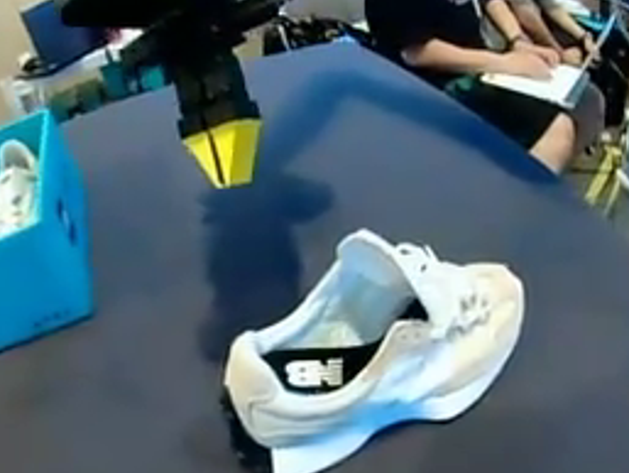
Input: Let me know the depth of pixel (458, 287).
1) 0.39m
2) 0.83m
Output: 1
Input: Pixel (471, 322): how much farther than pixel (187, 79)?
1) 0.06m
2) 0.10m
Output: 2
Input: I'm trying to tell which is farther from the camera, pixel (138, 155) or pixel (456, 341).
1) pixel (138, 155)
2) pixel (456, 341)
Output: 1
